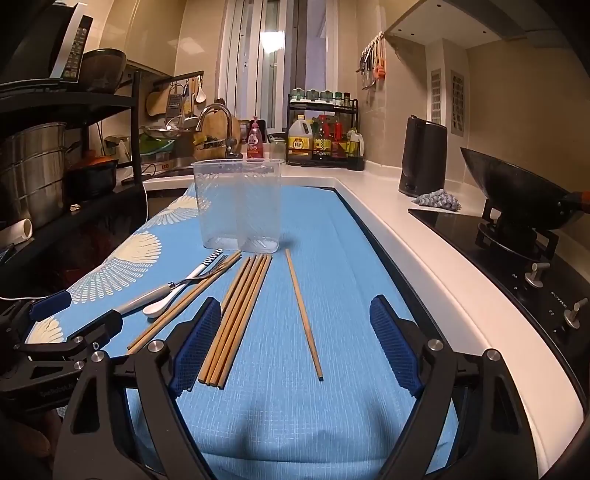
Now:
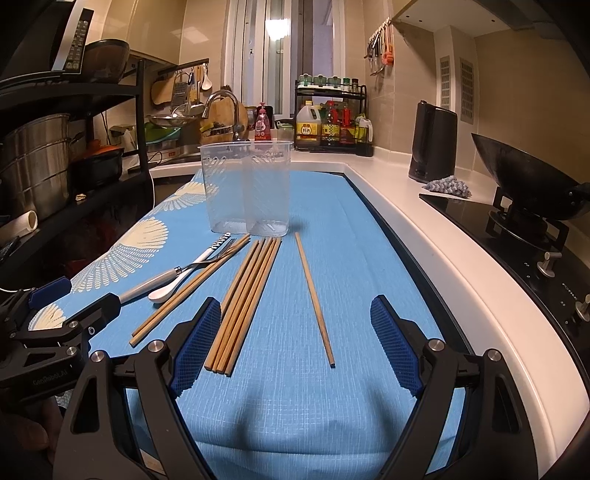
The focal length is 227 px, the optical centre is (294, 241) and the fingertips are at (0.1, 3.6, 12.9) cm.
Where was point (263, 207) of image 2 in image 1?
[254, 223]
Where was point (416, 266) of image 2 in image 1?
[404, 281]
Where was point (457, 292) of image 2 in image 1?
[444, 307]
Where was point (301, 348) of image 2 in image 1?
[291, 362]
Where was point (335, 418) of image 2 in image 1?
[323, 428]
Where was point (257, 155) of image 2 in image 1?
[249, 171]
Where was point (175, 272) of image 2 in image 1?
[169, 287]
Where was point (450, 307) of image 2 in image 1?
[436, 320]
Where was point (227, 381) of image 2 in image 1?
[220, 393]
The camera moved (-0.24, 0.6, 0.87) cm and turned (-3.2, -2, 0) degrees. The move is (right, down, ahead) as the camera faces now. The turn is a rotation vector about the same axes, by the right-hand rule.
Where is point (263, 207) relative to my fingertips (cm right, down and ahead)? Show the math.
Same point in image 1: (254, 223)
Lens distortion: small
Without the rotation = (254, 223) rotated by (3.2, 2, 0) degrees = (262, 210)
Shift in y = 210 − 207 = 3 px, too small to triangulate
Depth ≈ 36.3 cm
Right of the camera ≈ -5.0 cm
Down from the camera ≈ -5.6 cm
Offset = (right, down, depth) − fingertips = (-5.0, -5.6, 36.3) − (0.1, 3.6, 12.9) = (-5.1, -9.2, 23.4) cm
If I closed now, would that point be between the fingertips? no
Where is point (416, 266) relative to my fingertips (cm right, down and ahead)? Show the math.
Same point in image 1: (404, 281)
Lens distortion: too large to triangulate
Depth ≈ 28.0 cm
Right of the camera ≈ 16.8 cm
Down from the camera ≈ 3.4 cm
Offset = (right, down, depth) − fingertips = (16.8, 3.4, 28.0) − (0.1, 3.6, 12.9) = (16.7, -0.2, 15.1) cm
If I closed now, would that point be between the fingertips? no
